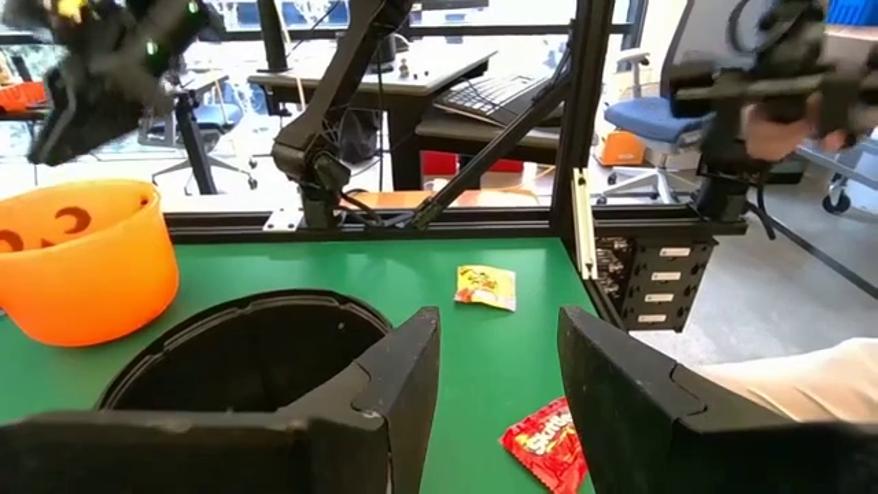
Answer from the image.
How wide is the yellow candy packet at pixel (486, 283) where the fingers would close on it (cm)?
About 7.2 cm.
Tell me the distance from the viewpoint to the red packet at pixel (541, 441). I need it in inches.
About 14.2 in.
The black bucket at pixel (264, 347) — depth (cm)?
About 34.0 cm.
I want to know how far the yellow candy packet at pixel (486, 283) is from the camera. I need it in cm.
About 54.8 cm.
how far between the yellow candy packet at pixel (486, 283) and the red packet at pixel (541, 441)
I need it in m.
About 0.221 m.
